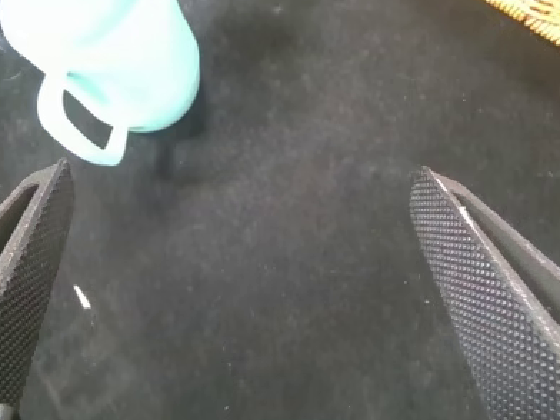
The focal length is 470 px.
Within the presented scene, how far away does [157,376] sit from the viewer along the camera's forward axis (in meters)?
0.236

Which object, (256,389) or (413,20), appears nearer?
(256,389)

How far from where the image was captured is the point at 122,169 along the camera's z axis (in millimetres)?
269

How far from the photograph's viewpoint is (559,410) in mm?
75

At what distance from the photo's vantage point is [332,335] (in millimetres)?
231

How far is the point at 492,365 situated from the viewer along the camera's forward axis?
9.2cm

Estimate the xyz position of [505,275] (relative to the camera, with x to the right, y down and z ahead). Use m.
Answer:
(0.039, 0.011, 0.089)

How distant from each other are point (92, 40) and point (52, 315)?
0.156 m

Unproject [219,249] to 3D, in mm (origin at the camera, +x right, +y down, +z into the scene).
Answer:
(-33, 21, 249)

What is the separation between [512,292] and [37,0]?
0.727ft

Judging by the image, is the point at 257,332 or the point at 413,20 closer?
the point at 257,332

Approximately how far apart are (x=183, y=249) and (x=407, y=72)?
0.154 meters

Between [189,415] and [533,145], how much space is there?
21.2 cm

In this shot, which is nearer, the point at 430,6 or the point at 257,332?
the point at 257,332

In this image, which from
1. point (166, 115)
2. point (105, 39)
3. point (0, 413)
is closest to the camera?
point (0, 413)

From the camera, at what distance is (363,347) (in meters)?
0.228

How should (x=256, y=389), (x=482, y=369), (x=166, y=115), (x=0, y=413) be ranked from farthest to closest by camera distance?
(x=166, y=115) → (x=256, y=389) → (x=482, y=369) → (x=0, y=413)

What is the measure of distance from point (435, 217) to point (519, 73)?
0.567ft

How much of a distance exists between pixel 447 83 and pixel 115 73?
16.9cm

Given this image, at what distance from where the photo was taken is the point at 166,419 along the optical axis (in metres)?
0.229

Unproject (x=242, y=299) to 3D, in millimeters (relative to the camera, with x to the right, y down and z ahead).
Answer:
(-20, 46, 240)

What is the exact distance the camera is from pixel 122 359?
0.788ft

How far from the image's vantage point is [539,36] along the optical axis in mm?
254
